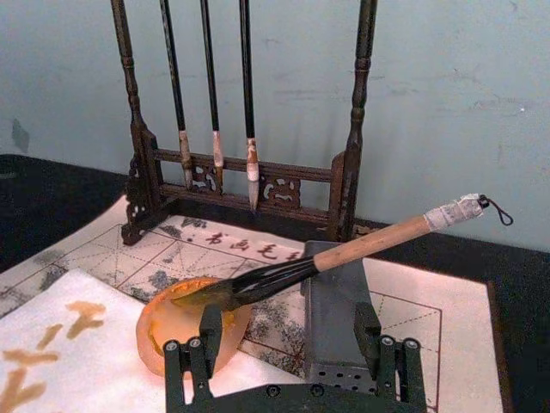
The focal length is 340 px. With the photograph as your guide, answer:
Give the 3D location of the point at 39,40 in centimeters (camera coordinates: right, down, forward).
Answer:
(-40.1, -28.7, 57.7)

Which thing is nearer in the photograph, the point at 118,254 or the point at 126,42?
the point at 126,42

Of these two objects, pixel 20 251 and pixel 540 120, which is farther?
pixel 20 251

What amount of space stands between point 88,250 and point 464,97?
18.25 inches

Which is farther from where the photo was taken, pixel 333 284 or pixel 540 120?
pixel 540 120

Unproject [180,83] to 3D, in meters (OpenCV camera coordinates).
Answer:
(-0.136, -0.182, 0.496)

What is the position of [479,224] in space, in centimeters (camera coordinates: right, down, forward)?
(24.8, 2.1, 40.2)

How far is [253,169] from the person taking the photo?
0.343 metres

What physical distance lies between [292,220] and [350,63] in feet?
0.664

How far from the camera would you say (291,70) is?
1.371ft

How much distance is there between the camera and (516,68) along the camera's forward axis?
1.065ft

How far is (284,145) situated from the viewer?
46.8 cm

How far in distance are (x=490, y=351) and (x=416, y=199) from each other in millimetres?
201

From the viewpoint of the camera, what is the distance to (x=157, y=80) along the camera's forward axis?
510 millimetres

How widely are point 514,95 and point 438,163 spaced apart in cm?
9.7

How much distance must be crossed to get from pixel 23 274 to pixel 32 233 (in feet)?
0.314

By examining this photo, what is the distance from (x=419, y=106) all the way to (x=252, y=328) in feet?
0.966

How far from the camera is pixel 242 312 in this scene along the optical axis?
11.37 inches

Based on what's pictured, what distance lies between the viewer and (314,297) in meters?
0.239

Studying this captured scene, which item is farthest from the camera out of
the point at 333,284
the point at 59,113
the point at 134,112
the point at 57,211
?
the point at 59,113

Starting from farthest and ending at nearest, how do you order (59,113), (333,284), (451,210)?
1. (59,113)
2. (333,284)
3. (451,210)

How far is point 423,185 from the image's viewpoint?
0.411 metres

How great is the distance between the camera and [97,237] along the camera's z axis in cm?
43.7
